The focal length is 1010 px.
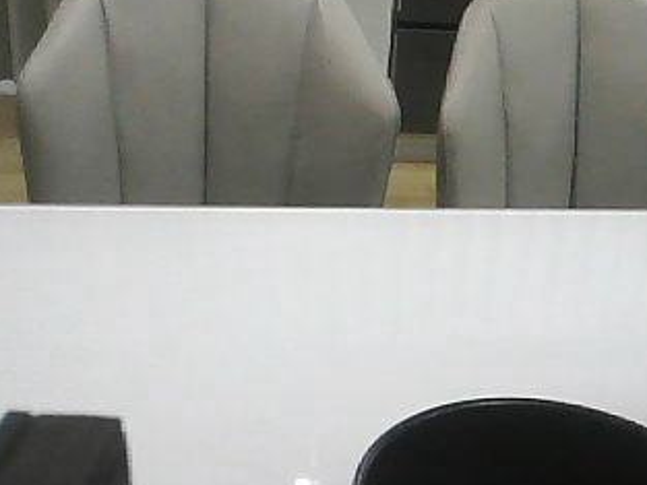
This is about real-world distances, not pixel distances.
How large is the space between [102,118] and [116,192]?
9.9 centimetres

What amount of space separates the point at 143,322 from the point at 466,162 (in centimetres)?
69.0

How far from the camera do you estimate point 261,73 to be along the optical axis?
1.388 m

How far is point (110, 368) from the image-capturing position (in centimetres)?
67.4

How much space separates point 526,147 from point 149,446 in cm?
94.9

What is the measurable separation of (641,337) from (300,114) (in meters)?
0.726

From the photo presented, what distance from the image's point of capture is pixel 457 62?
136.0 centimetres

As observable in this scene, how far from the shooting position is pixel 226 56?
4.572ft

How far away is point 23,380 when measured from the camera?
0.656 meters

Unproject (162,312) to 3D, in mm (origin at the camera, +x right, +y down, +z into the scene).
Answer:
(-117, 51, 752)

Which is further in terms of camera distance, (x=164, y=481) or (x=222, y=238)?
(x=222, y=238)

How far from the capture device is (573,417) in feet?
1.556

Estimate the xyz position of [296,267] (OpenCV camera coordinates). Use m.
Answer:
(-0.022, 0.020, 0.836)

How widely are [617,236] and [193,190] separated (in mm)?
660

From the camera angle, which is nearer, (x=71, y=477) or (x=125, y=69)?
(x=71, y=477)

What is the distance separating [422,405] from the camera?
2.125ft

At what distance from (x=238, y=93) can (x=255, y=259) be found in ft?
1.940

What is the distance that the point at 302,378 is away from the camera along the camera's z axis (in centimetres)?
67.4

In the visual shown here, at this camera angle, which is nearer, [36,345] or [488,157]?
[36,345]

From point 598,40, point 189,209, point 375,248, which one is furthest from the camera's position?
point 598,40

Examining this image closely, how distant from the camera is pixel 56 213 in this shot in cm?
91.3

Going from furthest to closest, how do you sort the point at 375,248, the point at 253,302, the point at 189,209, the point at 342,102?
the point at 342,102 > the point at 189,209 > the point at 375,248 > the point at 253,302

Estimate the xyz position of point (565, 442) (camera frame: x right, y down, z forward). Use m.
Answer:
(0.116, 0.096, 0.478)
